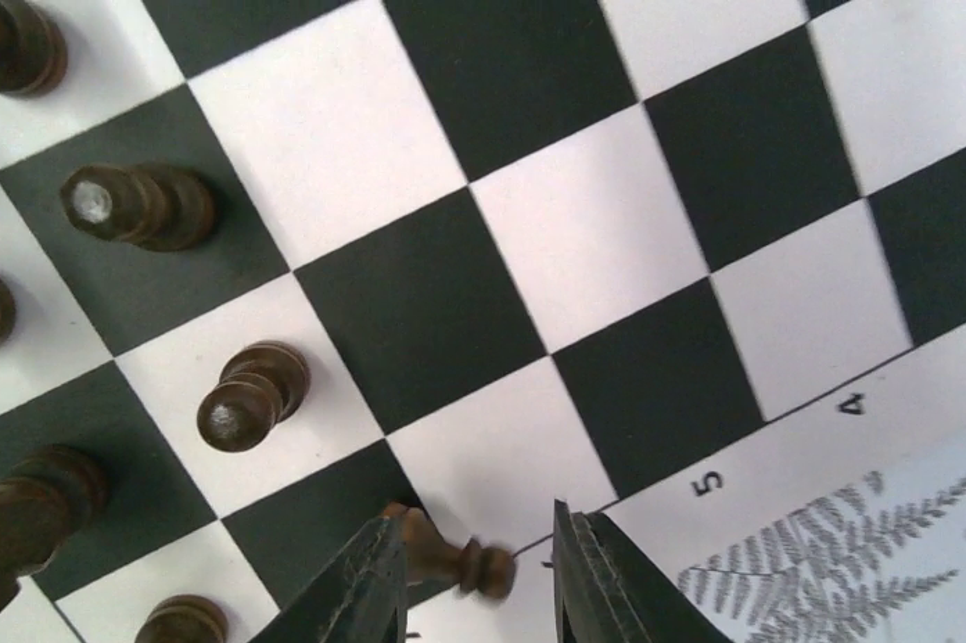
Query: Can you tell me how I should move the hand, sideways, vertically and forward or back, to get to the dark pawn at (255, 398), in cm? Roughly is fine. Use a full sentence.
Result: I can touch the dark pawn at (255, 398) with my fingertips by moving 4 centimeters left, 2 centimeters up and 1 centimeter forward.
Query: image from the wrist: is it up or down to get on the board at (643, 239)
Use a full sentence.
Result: To aim directly at the board at (643, 239), the end effector must shift, in its own camera frame, up.
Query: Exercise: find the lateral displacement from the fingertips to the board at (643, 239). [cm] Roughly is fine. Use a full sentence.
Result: Centering the tool tip on the board at (643, 239) calls for a sideways translation of 3 centimeters right.
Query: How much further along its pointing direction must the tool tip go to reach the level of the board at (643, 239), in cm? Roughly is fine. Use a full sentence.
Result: The fingertips would draw level with the board at (643, 239) after a forward move of 5 centimeters.
